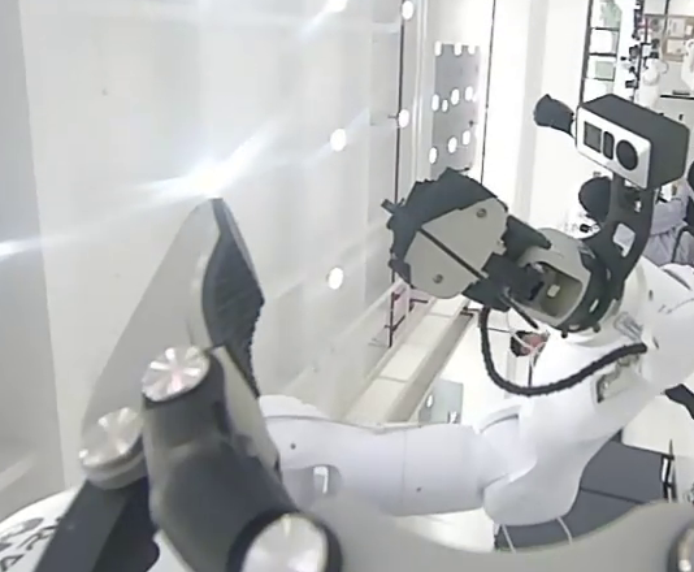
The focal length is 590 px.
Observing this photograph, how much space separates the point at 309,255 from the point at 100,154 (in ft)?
8.414

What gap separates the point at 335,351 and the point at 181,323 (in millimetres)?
7350

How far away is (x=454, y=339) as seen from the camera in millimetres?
7534

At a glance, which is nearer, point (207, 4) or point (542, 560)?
point (542, 560)

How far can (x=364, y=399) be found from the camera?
7.447 metres

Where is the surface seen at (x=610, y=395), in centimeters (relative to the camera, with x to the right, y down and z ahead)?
(19.0, 8.0, 41.0)

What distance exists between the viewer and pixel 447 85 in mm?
7334

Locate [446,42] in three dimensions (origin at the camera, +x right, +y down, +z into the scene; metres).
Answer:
(1.264, -3.196, 7.168)

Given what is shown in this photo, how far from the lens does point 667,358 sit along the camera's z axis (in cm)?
37.0

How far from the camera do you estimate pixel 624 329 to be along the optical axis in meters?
0.351

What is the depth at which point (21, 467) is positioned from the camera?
5549mm

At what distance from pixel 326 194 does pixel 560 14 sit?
140.05 inches

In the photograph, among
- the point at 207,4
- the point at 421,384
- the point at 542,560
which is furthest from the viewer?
the point at 421,384

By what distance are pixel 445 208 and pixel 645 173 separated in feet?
0.366

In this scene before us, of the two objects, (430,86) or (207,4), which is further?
(430,86)

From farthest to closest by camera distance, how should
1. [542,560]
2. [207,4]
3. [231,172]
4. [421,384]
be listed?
[421,384]
[231,172]
[207,4]
[542,560]

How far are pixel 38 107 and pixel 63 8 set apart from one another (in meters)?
0.710

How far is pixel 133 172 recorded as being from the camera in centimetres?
519.3

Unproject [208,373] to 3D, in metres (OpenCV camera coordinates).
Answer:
(-0.018, 0.011, 0.095)

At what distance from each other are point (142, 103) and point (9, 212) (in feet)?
3.755

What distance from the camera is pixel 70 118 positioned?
15.516 feet

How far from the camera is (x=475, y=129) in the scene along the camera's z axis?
737.7 centimetres
